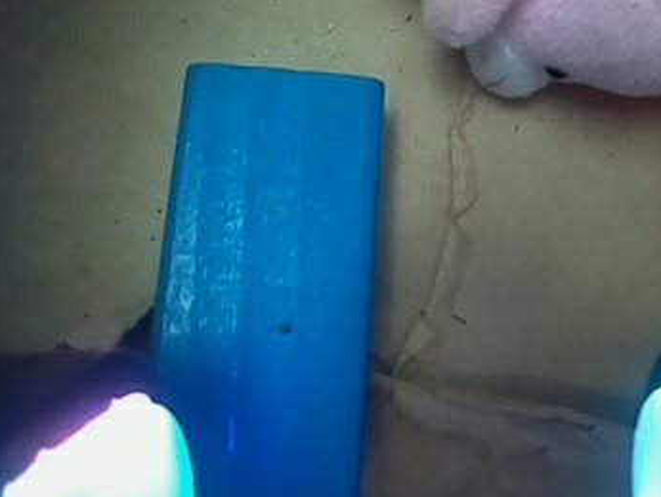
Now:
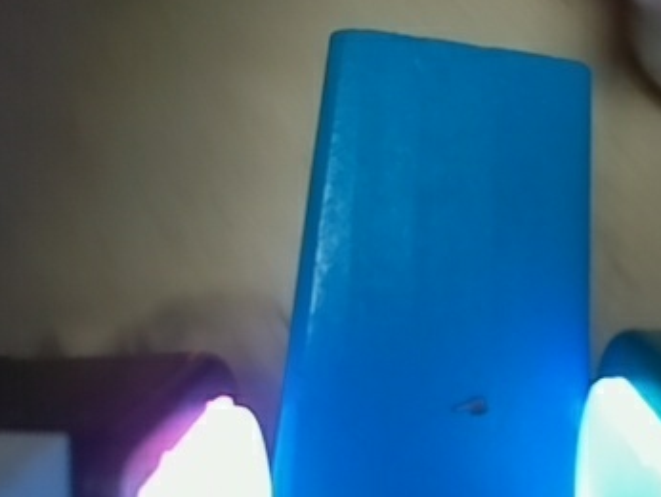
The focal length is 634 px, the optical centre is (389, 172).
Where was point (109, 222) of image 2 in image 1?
[77, 238]
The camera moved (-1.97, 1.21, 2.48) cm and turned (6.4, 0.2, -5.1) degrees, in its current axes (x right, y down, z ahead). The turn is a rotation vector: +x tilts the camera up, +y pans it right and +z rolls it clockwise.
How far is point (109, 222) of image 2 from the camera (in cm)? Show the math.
Same point in image 1: (77, 238)
Lens distortion: small
Without the rotation = (77, 238) rotated by (-6.4, -0.2, 5.1) degrees = (61, 282)
Shift in y = 282 - 222 = 60 px
Pixels from centre = 282 - 172 = 110 px
Depth = (focal length * move down - pixels from centre * move ahead) / shift = (634 * 1.21 - 110 * 2.48) / 60 = (767.14 - 272.8) / 60 = 494.34 / 60 = 8.2 cm
